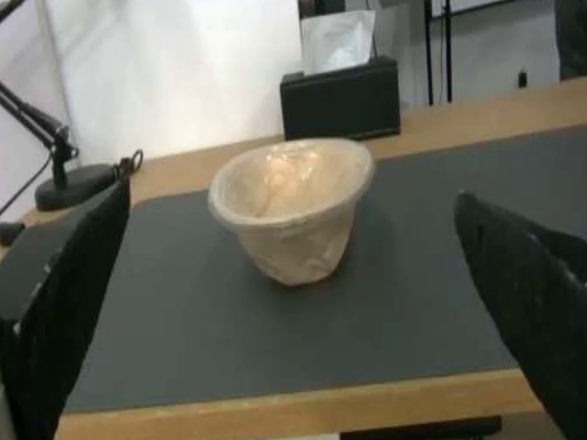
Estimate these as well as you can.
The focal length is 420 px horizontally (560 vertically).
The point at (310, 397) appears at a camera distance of 11.2 in.
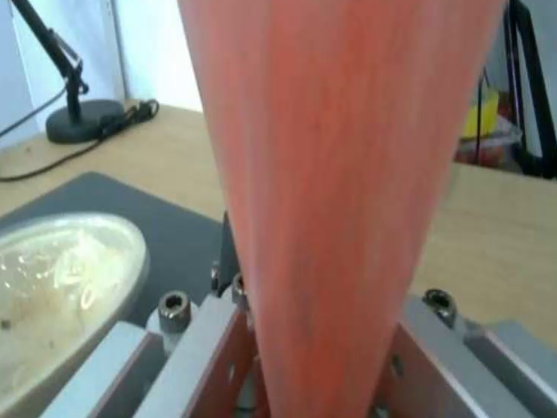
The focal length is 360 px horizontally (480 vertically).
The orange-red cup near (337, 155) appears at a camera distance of 2.2 in.
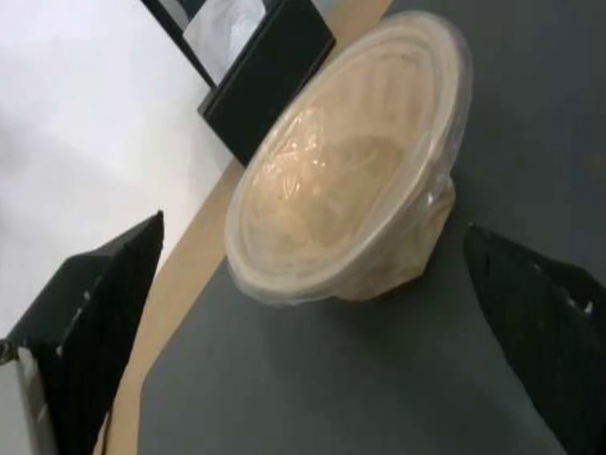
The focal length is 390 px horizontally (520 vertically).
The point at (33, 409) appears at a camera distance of 2.5 in.
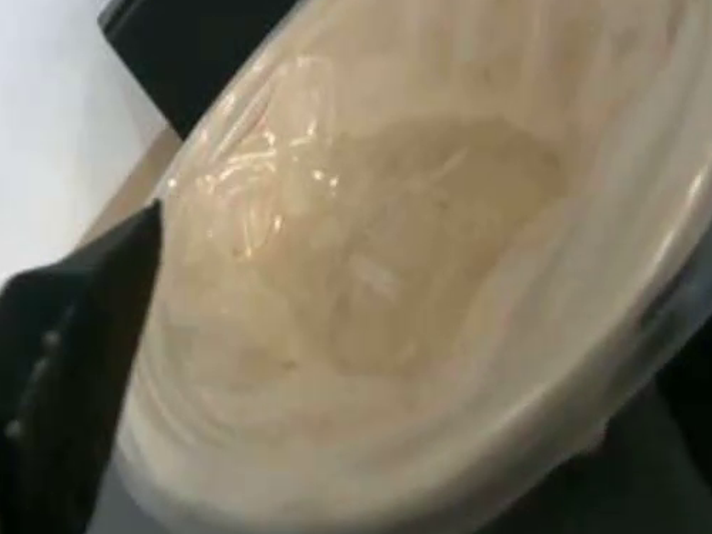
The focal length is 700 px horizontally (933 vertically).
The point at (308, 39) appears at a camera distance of 9.3 in.
